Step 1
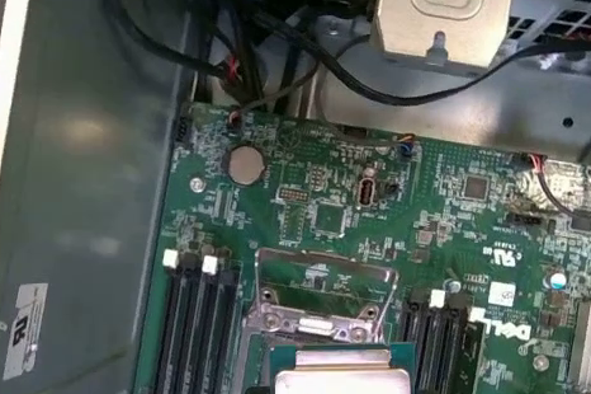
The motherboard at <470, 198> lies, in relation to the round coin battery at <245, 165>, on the right side of it in the image.
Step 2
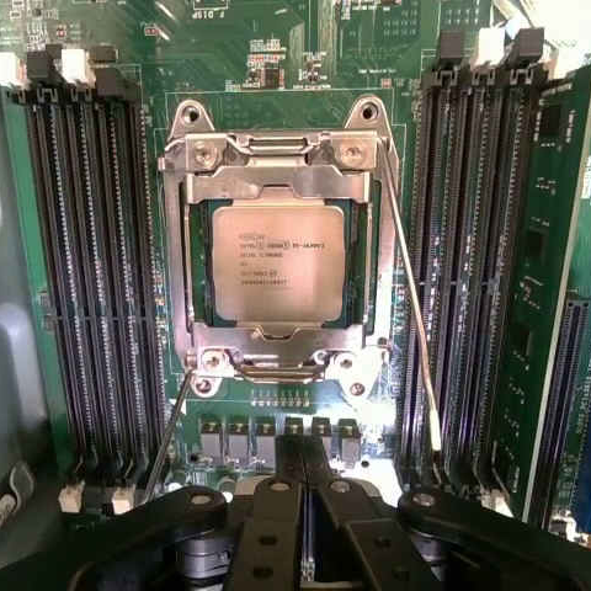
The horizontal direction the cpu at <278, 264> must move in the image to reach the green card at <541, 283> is right.
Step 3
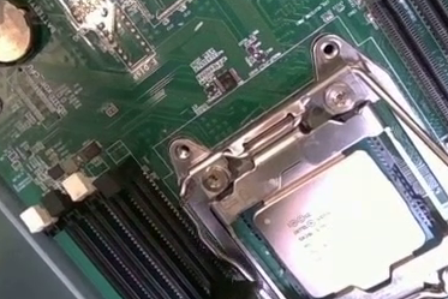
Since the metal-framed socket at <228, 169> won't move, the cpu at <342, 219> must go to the left in the image to meet it.
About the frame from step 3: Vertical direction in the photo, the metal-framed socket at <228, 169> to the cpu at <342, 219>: down.
